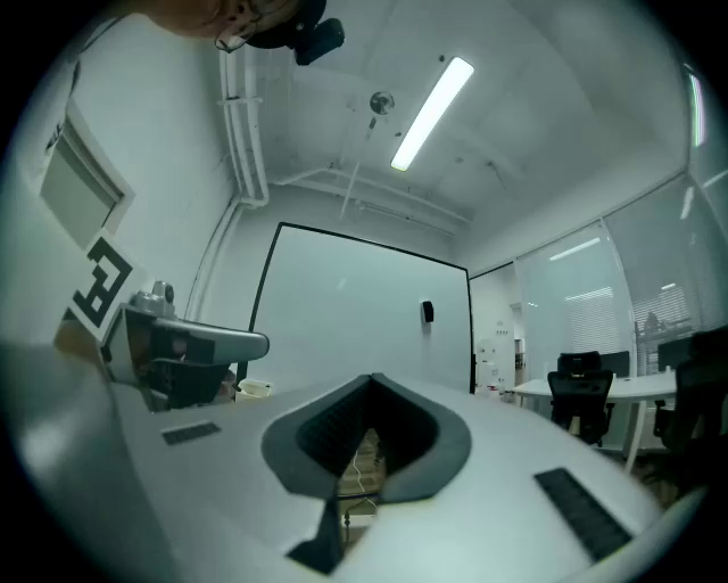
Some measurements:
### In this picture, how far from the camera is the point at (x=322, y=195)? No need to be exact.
Approximately 2.6 m.

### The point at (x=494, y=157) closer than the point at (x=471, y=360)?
Nope

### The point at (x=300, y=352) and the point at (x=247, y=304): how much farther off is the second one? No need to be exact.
About 1.2 m further away.

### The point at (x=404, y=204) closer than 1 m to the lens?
Nope

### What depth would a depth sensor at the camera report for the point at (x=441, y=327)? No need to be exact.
About 0.9 m.

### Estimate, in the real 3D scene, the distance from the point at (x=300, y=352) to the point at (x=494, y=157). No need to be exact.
roughly 2.9 m

